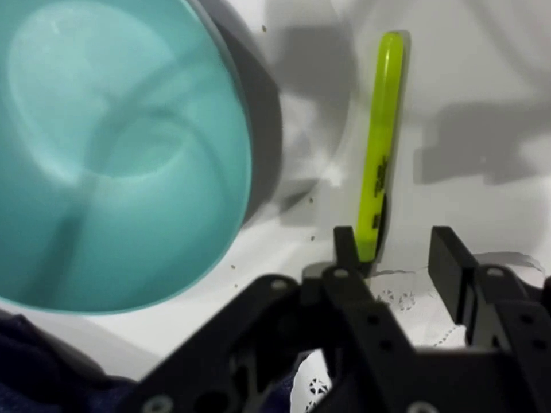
<question>What's the camera's distance to the point at (172, 333)?</question>
<answer>Approximately 309mm.</answer>
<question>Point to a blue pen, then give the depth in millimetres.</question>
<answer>This photo doesn't show any blue pen.</answer>
<question>depth of the yellow-green highlighter pen at (380, 144)</question>
<answer>Roughly 215mm from the viewpoint.</answer>
